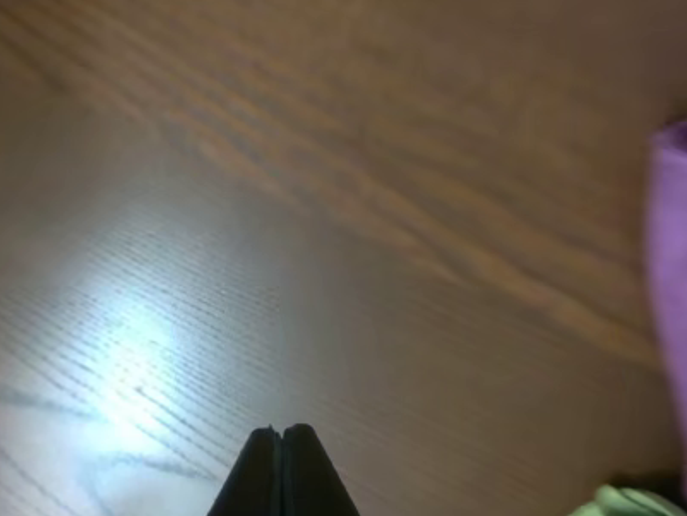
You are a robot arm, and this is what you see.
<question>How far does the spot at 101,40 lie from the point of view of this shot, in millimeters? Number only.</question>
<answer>318</answer>
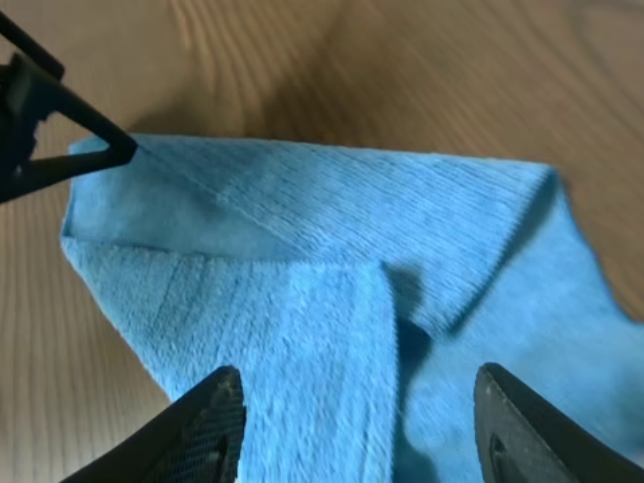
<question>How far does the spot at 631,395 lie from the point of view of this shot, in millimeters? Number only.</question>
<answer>156</answer>
